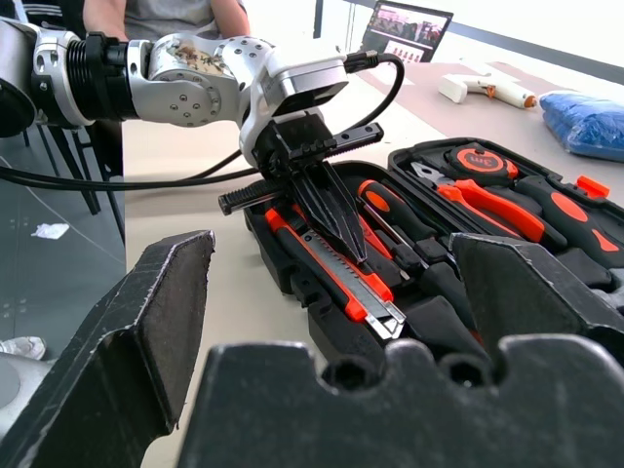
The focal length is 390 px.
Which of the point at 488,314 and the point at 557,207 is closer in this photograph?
the point at 488,314

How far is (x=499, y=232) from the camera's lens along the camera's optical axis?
0.282 m

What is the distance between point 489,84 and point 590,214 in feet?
1.250

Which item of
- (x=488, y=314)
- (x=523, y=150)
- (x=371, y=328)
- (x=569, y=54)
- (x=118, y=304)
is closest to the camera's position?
(x=118, y=304)

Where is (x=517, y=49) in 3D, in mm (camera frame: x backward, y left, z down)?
(-931, -509, -453)

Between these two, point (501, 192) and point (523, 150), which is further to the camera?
point (523, 150)

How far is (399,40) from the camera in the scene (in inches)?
41.09

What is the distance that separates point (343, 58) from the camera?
0.734 ft

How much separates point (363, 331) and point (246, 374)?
0.581 ft

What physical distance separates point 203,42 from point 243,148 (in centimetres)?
8.8

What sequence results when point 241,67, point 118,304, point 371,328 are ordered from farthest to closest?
point 241,67, point 371,328, point 118,304

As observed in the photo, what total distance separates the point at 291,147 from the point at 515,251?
0.185 m

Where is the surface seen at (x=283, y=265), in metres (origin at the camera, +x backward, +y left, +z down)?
(-0.249, 0.016, 0.020)

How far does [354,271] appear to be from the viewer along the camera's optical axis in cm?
24.2

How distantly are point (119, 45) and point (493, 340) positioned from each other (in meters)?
0.304

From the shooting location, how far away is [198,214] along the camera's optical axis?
0.325 m

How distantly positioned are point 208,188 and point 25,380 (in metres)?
0.227

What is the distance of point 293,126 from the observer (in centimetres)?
25.2

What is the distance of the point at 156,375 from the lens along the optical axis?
63 mm

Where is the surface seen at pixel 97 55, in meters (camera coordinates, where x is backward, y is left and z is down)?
(-0.262, 0.145, -0.123)

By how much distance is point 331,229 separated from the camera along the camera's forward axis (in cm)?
24.8

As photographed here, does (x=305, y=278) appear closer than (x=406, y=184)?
Yes

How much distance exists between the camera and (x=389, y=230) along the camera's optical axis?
0.948ft
